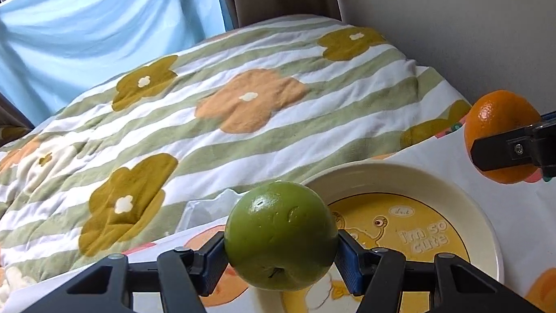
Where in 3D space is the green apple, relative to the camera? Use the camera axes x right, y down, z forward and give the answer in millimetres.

(0, 28, 114)

